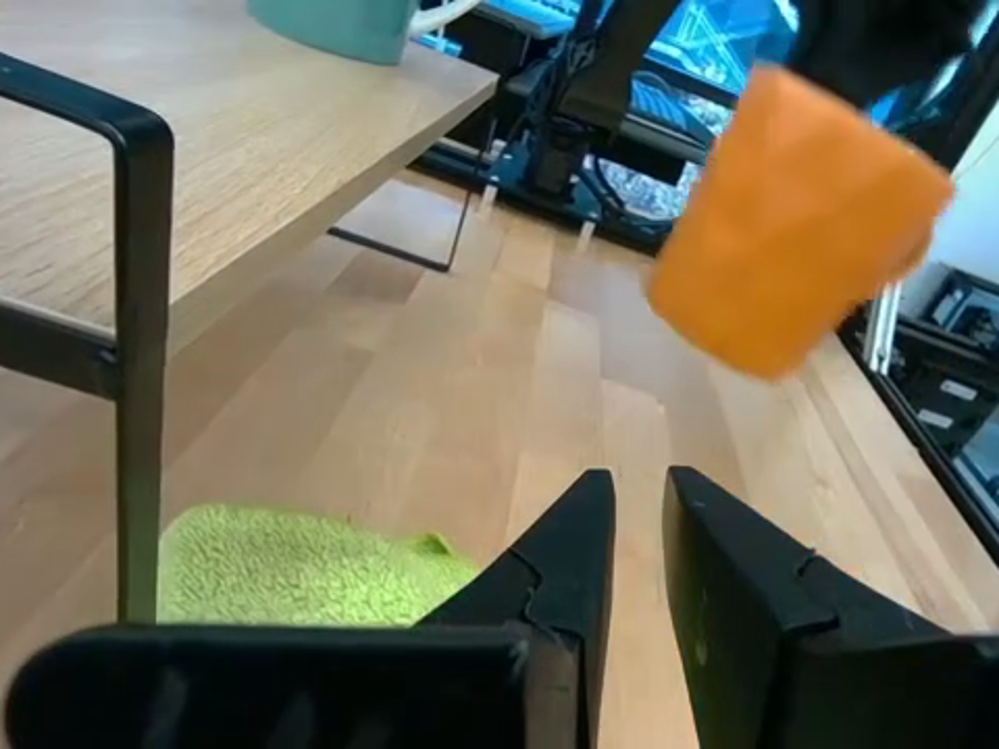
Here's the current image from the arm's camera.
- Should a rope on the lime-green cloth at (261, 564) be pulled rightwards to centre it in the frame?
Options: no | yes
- yes
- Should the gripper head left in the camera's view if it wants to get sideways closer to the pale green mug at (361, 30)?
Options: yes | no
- yes
